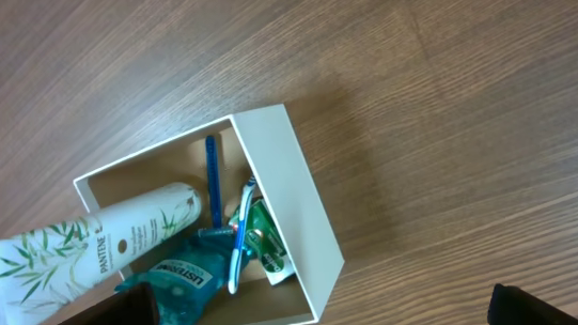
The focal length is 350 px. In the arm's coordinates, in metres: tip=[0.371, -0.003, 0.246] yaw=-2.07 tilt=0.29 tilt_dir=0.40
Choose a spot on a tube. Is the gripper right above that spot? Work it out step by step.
Tube: at (90, 243)
Going straight down, the gripper lands at: (393, 143)
Offset right in the picture ≈ -0.217 m
Offset up in the picture ≈ -0.061 m
Picture right, in the arm's axes = (cos(yaw), sin(yaw)) = (cos(-2.07), sin(-2.07)) = (-0.479, -0.878)
Picture up, in the arm's axes = (-sin(yaw), cos(yaw)) = (0.878, -0.479)
Move = offset right * picture right + offset up * picture up = -0.217 * (-0.479, -0.878) + (-0.061) * (0.878, -0.479) = (0.050, 0.220) m
New position = tip + move = (0.371, -0.003) + (0.050, 0.220) = (0.421, 0.217) m
Length of the move = sqrt(0.050^2 + 0.220^2) = 0.226 m
Lined up (within 0.02 m)? 0.226 >= 0.02, so no
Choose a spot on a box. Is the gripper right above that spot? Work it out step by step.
Box: at (303, 195)
Going straight down, the gripper lands at: (393, 143)
Offset right in the picture ≈ -0.082 m
Offset up in the picture ≈ -0.048 m
Picture right, in the arm's axes = (cos(yaw), sin(yaw)) = (cos(-2.07), sin(-2.07)) = (-0.479, -0.878)
Picture up, in the arm's axes = (-sin(yaw), cos(yaw)) = (0.878, -0.479)
Move = offset right * picture right + offset up * picture up = -0.082 * (-0.479, -0.878) + (-0.048) * (0.878, -0.479) = (-0.003, 0.095) m
New position = tip + move = (0.371, -0.003) + (-0.003, 0.095) = (0.368, 0.092) m
Length of the move = sqrt((-0.003)^2 + 0.095^2) = 0.095 m
Lined up (within 0.02 m)? 0.095 >= 0.02, so no
